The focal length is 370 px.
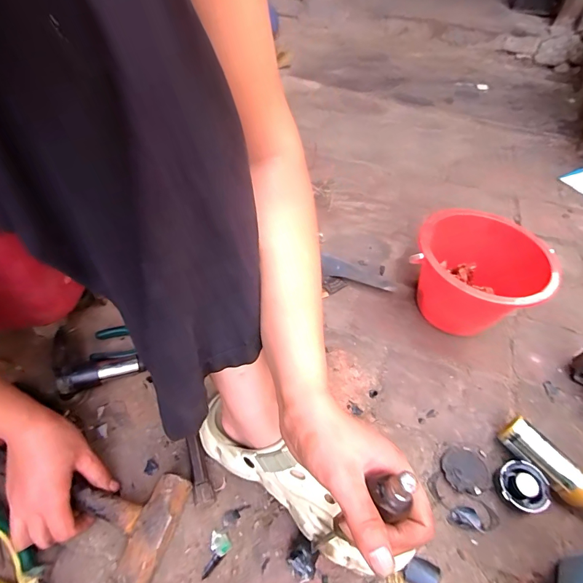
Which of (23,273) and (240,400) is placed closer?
(240,400)

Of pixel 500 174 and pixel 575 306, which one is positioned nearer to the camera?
pixel 575 306

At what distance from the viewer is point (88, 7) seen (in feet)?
0.486

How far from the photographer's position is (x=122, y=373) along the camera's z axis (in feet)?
1.614

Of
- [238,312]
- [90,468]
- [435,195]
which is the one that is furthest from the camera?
[435,195]

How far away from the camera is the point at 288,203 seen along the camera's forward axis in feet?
0.978

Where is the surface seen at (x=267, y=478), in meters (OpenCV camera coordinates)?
(-0.025, 0.196, 0.382)

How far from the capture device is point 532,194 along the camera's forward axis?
81.7 centimetres

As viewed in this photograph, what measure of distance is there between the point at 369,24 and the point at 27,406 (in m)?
1.510

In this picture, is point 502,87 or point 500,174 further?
point 502,87

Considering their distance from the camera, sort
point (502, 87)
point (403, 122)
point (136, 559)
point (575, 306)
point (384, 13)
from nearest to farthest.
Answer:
point (136, 559), point (575, 306), point (403, 122), point (502, 87), point (384, 13)

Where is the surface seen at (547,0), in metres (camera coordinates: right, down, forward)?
(0.845, -0.961, 1.211)

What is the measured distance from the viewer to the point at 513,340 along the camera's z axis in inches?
22.29

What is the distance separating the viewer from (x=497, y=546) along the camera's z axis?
0.401 metres

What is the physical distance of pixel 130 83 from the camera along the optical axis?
16.3cm

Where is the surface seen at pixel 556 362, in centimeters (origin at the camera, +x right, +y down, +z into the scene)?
(39.2, 10.5, 54.2)

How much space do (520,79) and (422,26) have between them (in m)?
0.365

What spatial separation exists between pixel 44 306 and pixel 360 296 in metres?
0.446

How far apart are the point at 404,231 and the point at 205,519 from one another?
23.02 inches

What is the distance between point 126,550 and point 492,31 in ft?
5.322

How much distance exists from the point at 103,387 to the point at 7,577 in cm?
20.5

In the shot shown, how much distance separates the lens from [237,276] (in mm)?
268

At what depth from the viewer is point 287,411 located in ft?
0.928
